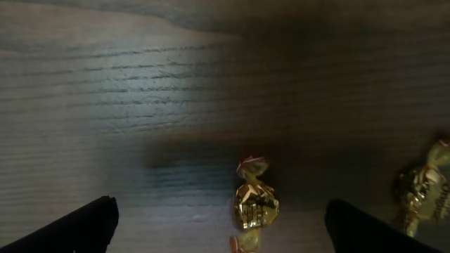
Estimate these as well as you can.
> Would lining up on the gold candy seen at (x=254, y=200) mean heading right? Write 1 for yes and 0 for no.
1
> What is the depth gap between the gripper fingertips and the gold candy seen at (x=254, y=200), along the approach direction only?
~6 mm
